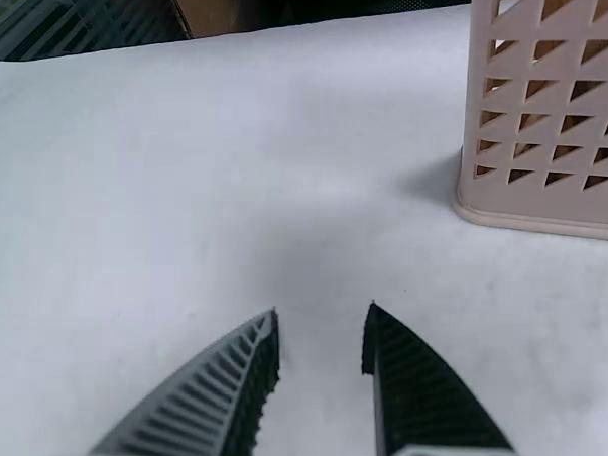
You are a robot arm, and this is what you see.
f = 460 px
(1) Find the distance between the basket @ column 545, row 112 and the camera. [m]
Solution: Looks like 0.161 metres.
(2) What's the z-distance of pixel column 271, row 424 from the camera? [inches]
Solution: The camera is 6.9 inches from pixel column 271, row 424.
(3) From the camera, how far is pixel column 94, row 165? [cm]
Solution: Close to 29.3 centimetres.
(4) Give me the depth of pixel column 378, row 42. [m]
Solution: 0.324 metres or so.
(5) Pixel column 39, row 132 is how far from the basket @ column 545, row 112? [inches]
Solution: Looks like 12.8 inches.
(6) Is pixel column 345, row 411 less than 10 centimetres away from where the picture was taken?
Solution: Nope.
